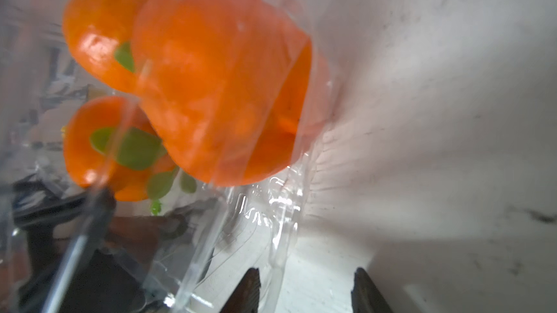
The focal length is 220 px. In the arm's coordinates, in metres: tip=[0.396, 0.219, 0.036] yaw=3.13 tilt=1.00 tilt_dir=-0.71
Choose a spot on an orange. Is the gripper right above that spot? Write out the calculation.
Orange: at (102, 9)
Spot straight below the gripper: (340, 266)
Offset right in the image ≈ -0.039 m
Offset up in the image ≈ 0.104 m
Image right, in the arm's axes = (cos(yaw), sin(yaw)) = (cos(3.13), sin(3.13)) = (-1.000, 0.012)
Image up, in the arm's axes = (-sin(yaw), cos(yaw)) = (-0.012, -1.000)
Move = offset right × image right + offset up × image up = -0.039 × (-1.000, 0.012) + 0.104 × (-0.012, -1.000) = (0.038, -0.104) m
New position = tip + move = (0.396, 0.219) + (0.038, -0.104) = (0.434, 0.115) m
Distance to move = √(0.038² + (-0.104)²) = 0.111 m
Lined up (within 0.02 m)? 0.111 ≥ 0.02, so no
